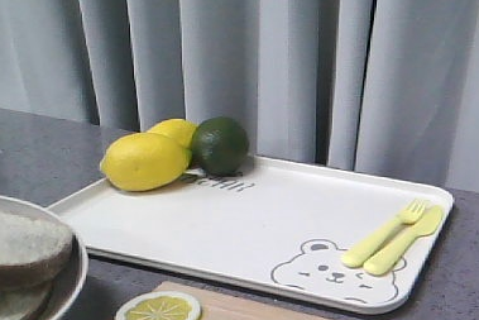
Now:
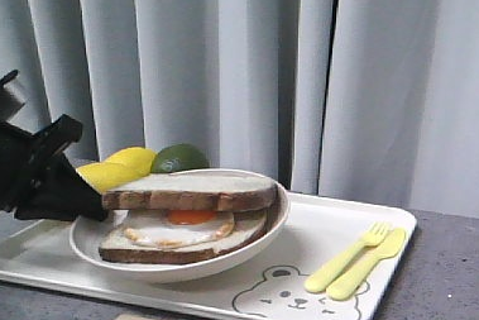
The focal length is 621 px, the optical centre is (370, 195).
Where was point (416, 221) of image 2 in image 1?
[453, 200]
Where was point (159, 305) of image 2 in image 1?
[201, 274]
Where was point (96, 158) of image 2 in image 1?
[137, 129]
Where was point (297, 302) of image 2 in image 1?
[335, 276]
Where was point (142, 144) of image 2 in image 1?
[182, 116]
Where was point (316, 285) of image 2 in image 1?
[353, 260]
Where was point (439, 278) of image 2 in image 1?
[476, 258]
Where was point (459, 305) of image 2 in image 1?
out of view
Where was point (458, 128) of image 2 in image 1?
out of view
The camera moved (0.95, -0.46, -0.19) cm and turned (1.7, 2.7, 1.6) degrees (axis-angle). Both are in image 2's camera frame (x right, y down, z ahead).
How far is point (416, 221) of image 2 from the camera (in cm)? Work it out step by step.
In image 1: (453, 200)
Lens distortion: small
Without the rotation = (453, 200) rotated by (-1.7, -2.7, -1.6) degrees = (424, 216)
Parallax in x = 424 - 416 = 8 px, too small to triangulate
Depth by eye ≈ 70.4 cm
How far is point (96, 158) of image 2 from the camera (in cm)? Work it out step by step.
In image 1: (137, 129)
Lens distortion: small
Without the rotation = (137, 129) rotated by (-1.7, -2.7, -1.6) degrees = (102, 154)
Parallax in x = 102 - 96 = 6 px, too small to triangulate
Depth by eye ≈ 92.0 cm
